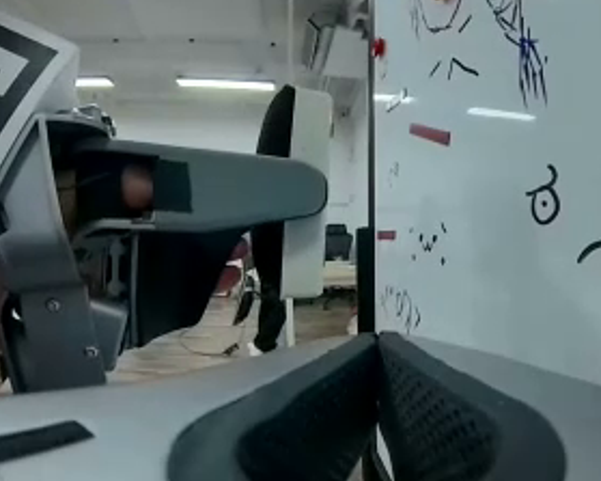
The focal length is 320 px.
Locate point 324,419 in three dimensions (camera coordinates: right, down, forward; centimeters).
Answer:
(0.5, 4.8, 8.5)

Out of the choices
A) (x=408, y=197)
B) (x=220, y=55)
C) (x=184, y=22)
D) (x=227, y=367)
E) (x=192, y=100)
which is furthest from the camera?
(x=192, y=100)

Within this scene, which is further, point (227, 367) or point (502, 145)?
point (502, 145)

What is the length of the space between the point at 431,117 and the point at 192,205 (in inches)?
7.69

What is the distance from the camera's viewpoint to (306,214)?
5.97 inches

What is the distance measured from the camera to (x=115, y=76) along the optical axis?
4133 millimetres

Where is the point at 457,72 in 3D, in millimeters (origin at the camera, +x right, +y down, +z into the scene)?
(105, -114, 183)

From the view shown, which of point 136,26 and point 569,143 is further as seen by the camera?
point 136,26

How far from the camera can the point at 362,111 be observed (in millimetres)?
3990

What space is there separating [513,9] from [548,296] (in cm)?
14.9

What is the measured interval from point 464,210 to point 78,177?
203mm

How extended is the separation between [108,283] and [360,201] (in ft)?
14.318

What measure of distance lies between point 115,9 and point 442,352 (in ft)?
14.109

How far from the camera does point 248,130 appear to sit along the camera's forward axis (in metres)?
4.592

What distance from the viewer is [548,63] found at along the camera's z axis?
10.2 cm

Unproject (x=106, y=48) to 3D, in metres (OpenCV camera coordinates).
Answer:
(-2.637, -2.305, 3.614)

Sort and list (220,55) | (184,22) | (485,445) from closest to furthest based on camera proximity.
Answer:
1. (485,445)
2. (184,22)
3. (220,55)

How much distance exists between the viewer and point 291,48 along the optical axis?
3279mm

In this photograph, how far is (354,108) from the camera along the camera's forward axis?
428.3cm

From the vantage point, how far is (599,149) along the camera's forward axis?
0.083m

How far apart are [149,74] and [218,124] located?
119.2 centimetres

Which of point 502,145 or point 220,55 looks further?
point 220,55

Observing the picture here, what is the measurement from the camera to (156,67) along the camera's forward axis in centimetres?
394.9
